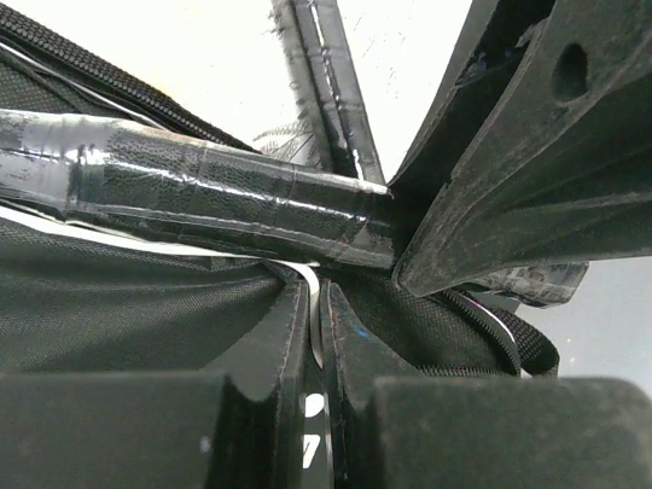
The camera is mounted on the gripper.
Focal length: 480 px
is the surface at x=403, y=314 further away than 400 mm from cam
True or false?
false
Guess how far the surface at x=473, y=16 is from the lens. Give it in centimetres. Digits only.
10.7
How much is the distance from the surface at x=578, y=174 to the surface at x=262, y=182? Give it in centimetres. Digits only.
7.2
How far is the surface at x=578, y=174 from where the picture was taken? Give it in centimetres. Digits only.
10.2
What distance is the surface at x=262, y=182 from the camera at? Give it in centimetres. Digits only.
11.6
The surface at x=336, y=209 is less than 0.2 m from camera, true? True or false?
true
